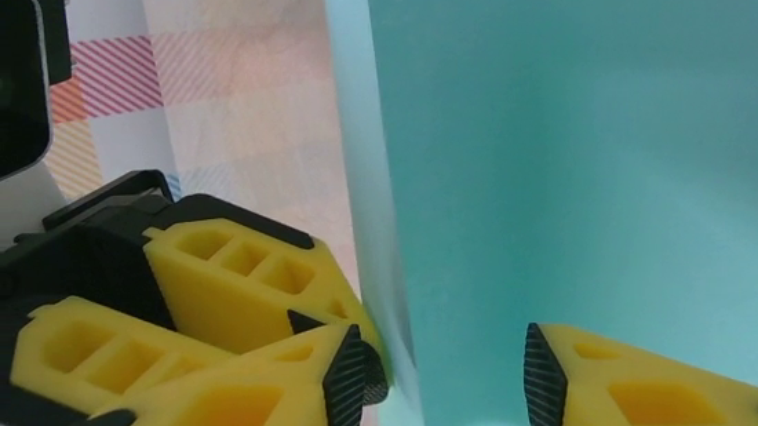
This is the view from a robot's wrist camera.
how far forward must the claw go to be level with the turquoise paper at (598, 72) 5.1 cm
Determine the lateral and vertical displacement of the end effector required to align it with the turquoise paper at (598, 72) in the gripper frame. 3.6 cm right, 3.3 cm up
